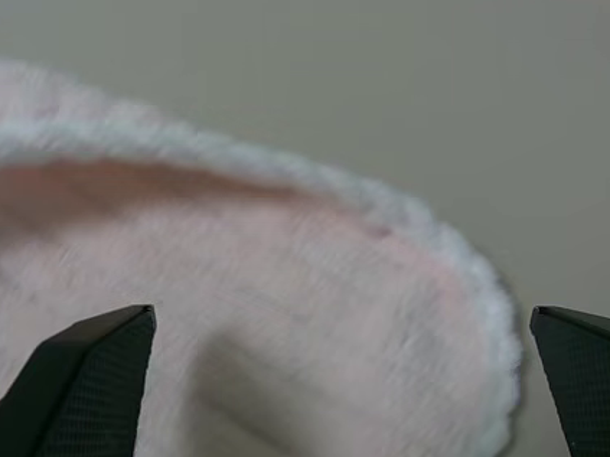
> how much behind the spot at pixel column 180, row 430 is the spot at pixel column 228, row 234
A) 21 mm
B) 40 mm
A) 21 mm
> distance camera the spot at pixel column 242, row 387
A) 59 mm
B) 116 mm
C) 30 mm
B) 116 mm
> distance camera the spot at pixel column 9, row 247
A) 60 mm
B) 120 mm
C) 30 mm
B) 120 mm
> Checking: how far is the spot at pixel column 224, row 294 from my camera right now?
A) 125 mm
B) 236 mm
A) 125 mm
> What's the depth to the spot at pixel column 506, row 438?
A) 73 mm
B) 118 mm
B) 118 mm
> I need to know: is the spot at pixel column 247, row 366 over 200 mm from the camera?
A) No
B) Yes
A) No
